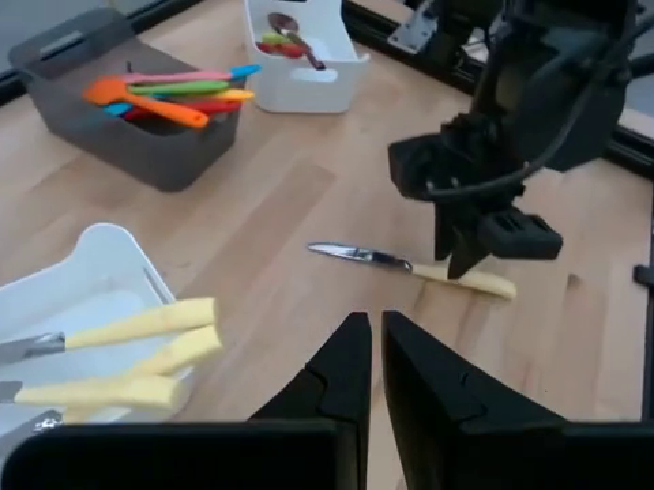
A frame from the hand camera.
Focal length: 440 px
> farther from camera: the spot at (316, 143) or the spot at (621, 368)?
spot at (316, 143)
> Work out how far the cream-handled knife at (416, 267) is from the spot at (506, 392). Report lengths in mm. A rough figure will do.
394
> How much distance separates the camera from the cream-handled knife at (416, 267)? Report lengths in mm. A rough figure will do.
454
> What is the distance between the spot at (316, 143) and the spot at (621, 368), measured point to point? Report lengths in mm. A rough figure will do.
407
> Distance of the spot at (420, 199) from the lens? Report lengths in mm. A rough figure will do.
341
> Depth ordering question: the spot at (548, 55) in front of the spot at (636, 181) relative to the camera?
yes
